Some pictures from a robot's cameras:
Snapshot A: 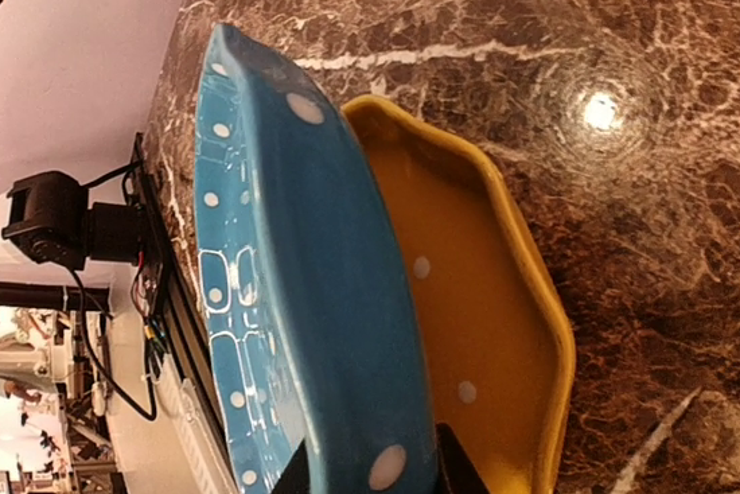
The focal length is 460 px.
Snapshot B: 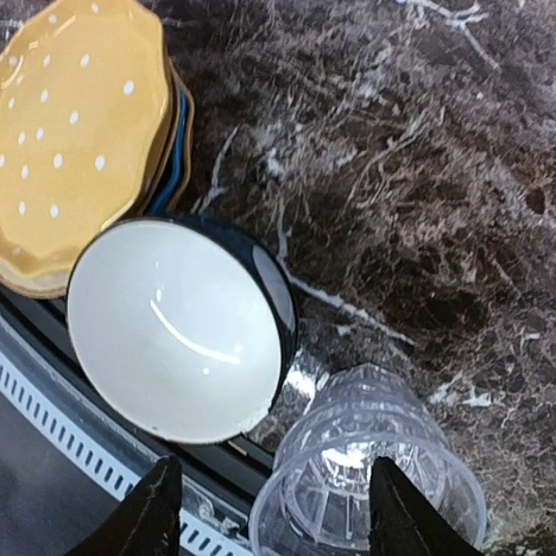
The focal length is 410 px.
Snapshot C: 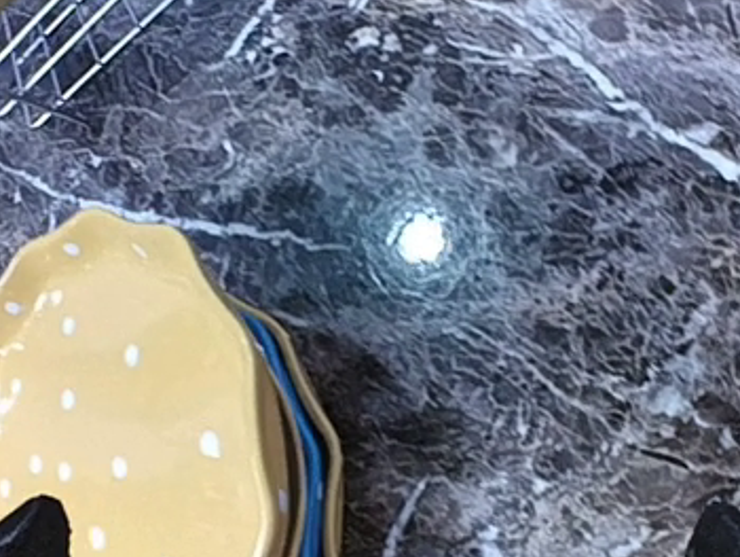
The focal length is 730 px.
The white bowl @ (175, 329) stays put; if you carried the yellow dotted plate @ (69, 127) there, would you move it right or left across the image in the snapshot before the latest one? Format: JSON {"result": "right"}
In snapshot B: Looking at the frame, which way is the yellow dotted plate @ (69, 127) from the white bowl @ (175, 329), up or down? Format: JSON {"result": "up"}
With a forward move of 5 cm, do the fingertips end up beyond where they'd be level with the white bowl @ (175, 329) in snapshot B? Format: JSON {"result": false}
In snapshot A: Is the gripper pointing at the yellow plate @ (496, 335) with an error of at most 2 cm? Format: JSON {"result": false}
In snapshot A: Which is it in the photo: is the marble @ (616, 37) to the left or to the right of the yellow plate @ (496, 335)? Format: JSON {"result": "right"}
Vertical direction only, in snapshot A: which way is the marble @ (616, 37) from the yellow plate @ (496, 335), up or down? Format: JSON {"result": "up"}
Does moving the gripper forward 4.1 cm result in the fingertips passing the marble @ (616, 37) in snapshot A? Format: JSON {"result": false}
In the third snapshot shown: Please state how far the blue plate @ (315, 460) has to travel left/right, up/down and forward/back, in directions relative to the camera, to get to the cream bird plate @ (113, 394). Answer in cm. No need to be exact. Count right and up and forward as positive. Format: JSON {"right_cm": -8, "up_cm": 1, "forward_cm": 2}
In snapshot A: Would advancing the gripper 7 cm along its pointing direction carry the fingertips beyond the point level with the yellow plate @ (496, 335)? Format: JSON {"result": true}
